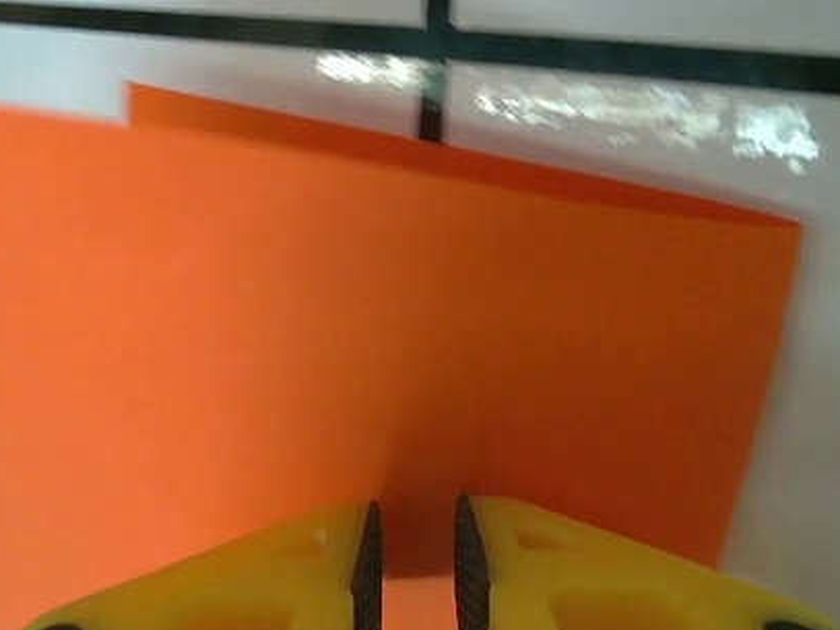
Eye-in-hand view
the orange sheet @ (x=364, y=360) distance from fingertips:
2 cm
